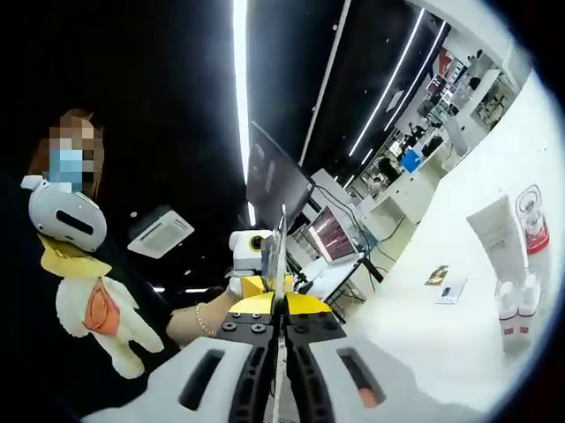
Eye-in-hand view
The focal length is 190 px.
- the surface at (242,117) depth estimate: 6.0 feet
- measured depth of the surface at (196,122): 6.0 feet
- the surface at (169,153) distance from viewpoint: 6.2 feet
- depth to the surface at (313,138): 12.4 feet
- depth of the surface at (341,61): 7.3 feet
